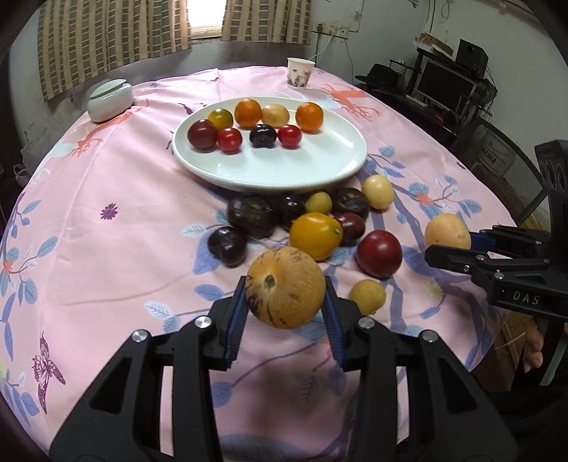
How much is the width of the red tomato at 288,133?
A) 1.8 inches
B) 1.2 inches
C) 2.7 inches
B
Teleop here, how wide is the round tan speckled fruit at 284,286 so I can set the jaws?
A) 1.5 inches
B) 1.1 inches
C) 0.7 inches
D) 0.5 inches
A
How far does the camera sit from the red tomato at 288,133?
A) 21.2 inches
B) 10.3 inches
C) 5.0 inches
D) 2.4 inches
B
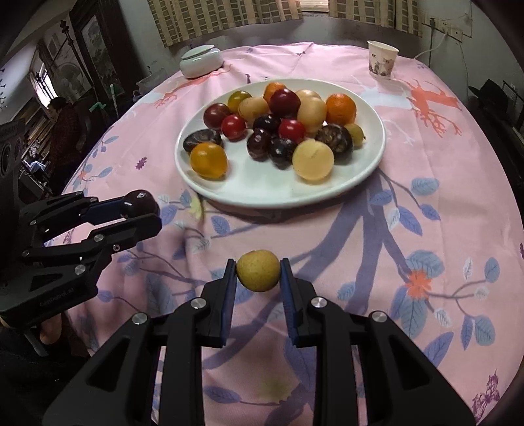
How much is the width of the small yellow fruit at 259,266?
A) 1.0 inches
B) 1.8 inches
A
How far does the camera sit from the white plate?
A) 8.0 inches
B) 2.2 inches
C) 4.2 inches
A
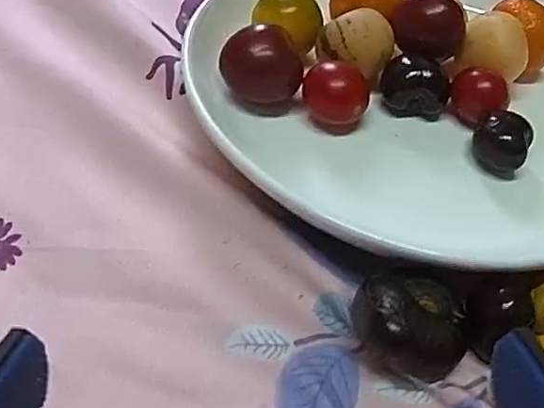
How much is the width of the dark red fruit at 259,63?
A) 1.4 inches
B) 0.8 inches
C) 2.4 inches
A
How far does the camera sit from the dark red fruit at 259,63?
A) 3.5 inches
B) 2.0 inches
C) 6.0 inches
D) 10.4 inches
D
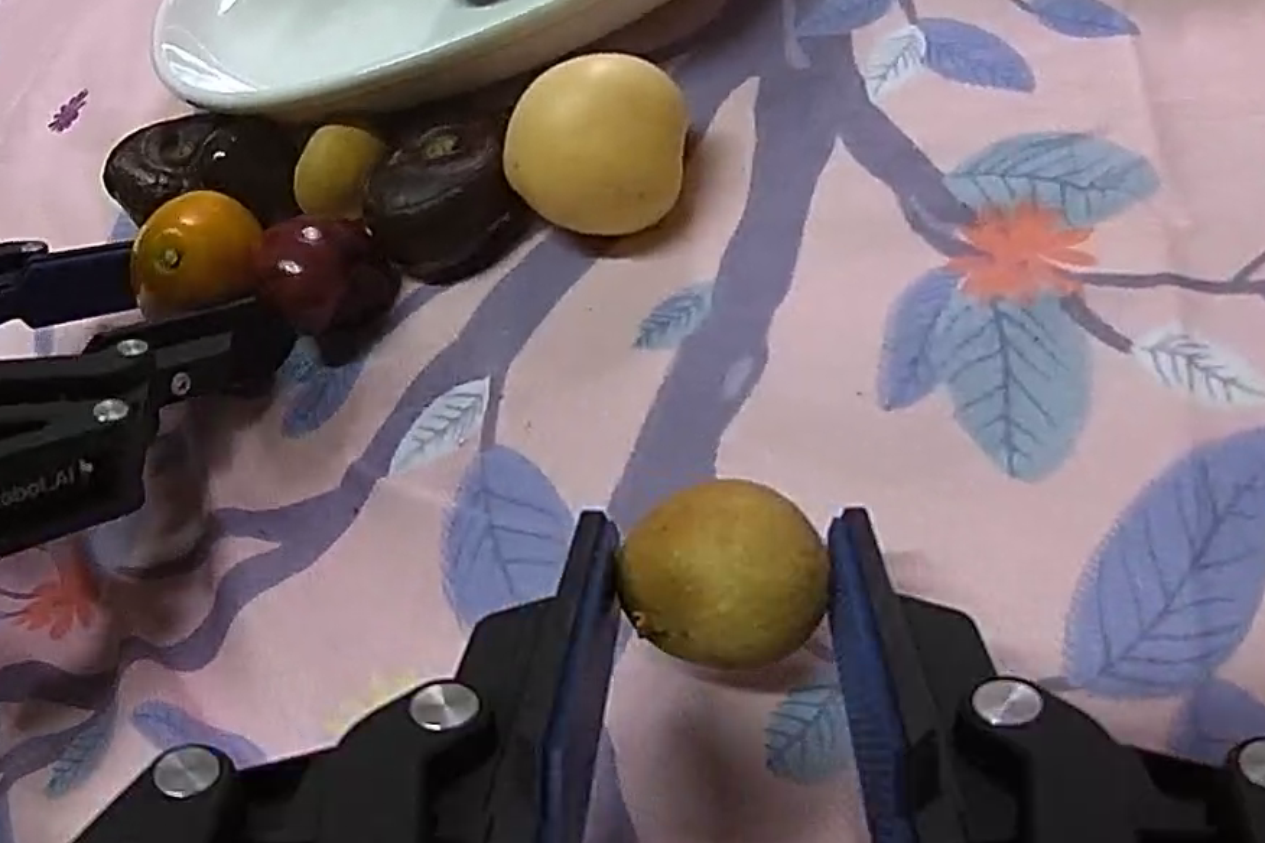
How much is the width of the tan fruit at 592,155?
A) 2.4 inches
B) 1.5 inches
C) 3.9 inches
D) 6.3 inches
B
How far does the camera sit from the tan fruit at 592,155?
A) 6.7 inches
B) 4.2 inches
A
